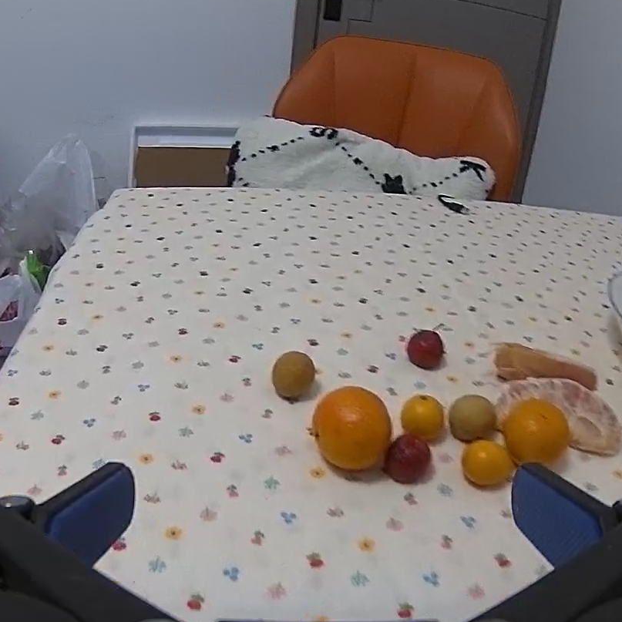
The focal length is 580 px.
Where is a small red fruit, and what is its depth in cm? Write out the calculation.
Location: (408, 457)
Opposite edges: (398, 482), (419, 439)
Size in pixels = sqrt((419 - 398)^2 + (482 - 439)^2) = 48 px
Real size ≈ 2.5 cm
Distance from the camera = focal length * real size / size in pixels = 580 * 2.5 / 48 = 30.2 cm
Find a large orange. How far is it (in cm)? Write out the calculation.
Location: (353, 426)
Opposite edges: (352, 386), (352, 472)
Size in pixels = 472 - 386 = 86 px
Real size ≈ 4.4 cm
Distance from the camera = focal length * real size / size in pixels = 580 * 4.4 / 86 = 29.7 cm
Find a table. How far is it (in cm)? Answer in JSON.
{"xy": [178, 293], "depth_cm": 43.0}
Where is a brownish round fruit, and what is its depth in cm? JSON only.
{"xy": [470, 418], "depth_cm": 31.4}
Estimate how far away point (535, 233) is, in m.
0.624
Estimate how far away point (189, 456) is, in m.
0.290
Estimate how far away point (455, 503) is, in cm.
28.1
